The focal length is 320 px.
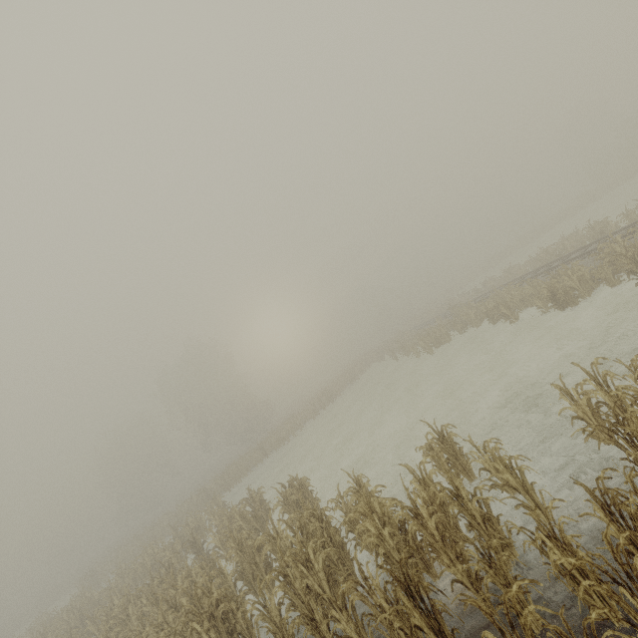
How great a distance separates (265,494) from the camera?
66.4 ft

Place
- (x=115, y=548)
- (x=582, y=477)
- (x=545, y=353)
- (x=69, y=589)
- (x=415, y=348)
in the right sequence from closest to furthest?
(x=582, y=477)
(x=545, y=353)
(x=415, y=348)
(x=115, y=548)
(x=69, y=589)

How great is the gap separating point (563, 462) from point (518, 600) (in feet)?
11.3

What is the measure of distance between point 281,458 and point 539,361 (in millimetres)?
22530

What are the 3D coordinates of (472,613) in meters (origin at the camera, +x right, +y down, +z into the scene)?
(2.35, 4.53, 4.91)

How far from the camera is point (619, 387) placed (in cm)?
555

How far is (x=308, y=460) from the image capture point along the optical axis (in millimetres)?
21188

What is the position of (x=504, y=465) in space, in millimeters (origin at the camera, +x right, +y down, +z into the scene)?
(3231, 2538, 5543)

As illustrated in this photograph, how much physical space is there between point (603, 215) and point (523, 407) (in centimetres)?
3422

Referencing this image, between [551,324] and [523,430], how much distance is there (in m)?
8.31

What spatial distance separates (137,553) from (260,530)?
2780 centimetres

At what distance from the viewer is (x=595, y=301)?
43.9 feet

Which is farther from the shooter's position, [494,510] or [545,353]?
[545,353]

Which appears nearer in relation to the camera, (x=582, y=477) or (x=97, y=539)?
(x=582, y=477)

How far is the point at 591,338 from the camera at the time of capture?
1073 centimetres

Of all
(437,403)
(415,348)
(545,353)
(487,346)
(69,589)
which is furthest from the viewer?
(69,589)

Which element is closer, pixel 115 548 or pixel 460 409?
pixel 460 409

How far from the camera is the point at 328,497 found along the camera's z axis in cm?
1324

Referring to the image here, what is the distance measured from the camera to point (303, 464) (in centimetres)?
2108
